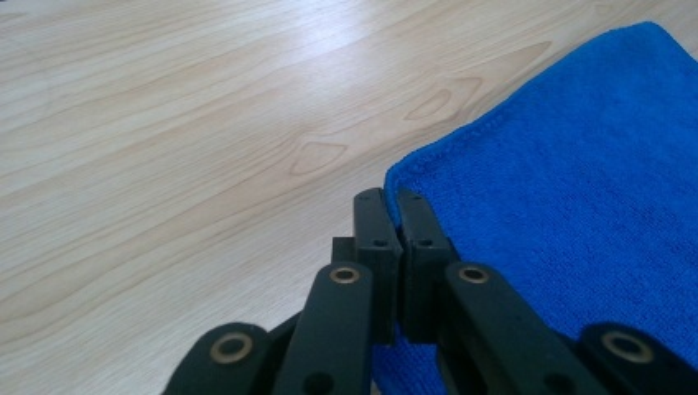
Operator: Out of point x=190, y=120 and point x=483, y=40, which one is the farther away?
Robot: Point x=483, y=40.
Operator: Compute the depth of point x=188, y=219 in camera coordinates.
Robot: 14.8 centimeters.
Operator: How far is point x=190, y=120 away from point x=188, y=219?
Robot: roughly 5.4 centimeters
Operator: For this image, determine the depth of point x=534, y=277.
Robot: Roughly 14.3 centimeters.
